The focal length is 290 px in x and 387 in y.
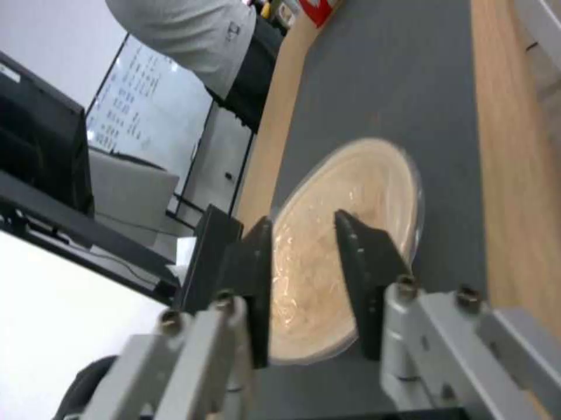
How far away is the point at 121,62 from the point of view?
2534mm

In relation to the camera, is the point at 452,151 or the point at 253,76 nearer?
the point at 452,151

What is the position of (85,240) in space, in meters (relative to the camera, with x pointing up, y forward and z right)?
(-0.050, 0.721, -0.504)

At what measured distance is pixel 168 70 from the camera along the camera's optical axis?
276.4 centimetres

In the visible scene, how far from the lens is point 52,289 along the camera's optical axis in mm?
557

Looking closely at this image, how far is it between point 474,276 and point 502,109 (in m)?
0.103

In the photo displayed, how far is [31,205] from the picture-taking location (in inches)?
26.22

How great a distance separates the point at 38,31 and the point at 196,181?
1.660 metres

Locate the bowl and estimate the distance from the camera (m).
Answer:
(315, 251), 0.290 m

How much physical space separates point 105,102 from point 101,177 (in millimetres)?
1229

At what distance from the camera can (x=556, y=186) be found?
171 mm

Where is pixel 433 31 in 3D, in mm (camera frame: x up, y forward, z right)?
(156, 314, 174)

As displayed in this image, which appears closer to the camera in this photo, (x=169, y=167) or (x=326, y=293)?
(x=326, y=293)

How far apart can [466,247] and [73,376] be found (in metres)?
0.677

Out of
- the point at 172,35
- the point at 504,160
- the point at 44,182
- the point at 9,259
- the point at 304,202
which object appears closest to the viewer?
the point at 504,160

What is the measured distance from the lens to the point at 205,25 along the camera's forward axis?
3.883 feet

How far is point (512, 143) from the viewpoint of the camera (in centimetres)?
19.9

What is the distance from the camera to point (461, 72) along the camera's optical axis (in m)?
0.260
